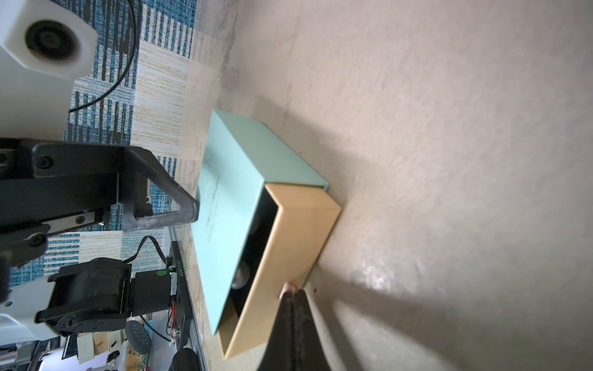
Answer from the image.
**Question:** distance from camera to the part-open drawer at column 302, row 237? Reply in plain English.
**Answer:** 0.089 m.

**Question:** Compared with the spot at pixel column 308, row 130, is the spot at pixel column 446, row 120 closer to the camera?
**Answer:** yes

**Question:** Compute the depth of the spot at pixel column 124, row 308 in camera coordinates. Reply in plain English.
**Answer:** I'd say 0.313 m.

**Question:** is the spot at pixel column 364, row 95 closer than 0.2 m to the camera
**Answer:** yes

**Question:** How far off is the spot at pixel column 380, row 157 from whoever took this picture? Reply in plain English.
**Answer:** The camera is 0.078 m from the spot at pixel column 380, row 157.

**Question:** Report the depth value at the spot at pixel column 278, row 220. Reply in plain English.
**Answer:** 0.079 m from the camera.

